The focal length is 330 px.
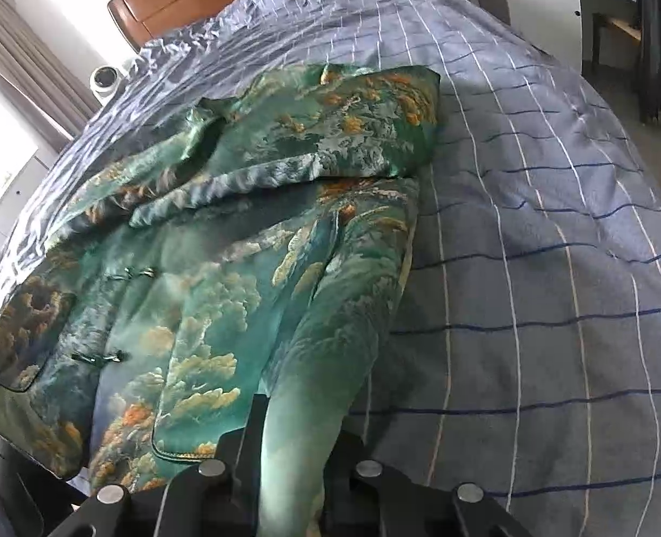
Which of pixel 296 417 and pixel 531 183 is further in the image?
pixel 531 183

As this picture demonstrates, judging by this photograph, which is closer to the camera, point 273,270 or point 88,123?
point 273,270

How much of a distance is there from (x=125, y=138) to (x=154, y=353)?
632 millimetres

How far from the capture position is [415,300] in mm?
214

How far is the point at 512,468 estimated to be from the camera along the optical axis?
5.42 inches

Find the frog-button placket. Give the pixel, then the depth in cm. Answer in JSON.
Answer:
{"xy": [99, 357], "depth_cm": 24.2}

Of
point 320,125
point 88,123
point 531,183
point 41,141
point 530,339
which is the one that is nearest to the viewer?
point 530,339

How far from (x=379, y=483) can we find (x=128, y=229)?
395 mm

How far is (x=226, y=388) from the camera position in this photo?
16.9 cm

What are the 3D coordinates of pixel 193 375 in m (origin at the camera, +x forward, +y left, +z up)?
(0.182, 0.083, -0.064)

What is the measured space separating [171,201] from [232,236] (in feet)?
0.370

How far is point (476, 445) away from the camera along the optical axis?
0.152m

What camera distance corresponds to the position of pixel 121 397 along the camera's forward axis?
208 millimetres

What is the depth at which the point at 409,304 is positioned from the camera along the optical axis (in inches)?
8.41

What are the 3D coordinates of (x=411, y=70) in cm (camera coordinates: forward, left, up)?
(32.1, -9.6, 22.4)

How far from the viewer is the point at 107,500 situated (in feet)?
0.162

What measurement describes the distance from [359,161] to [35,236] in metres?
0.795

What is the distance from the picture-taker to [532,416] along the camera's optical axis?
15.0 cm
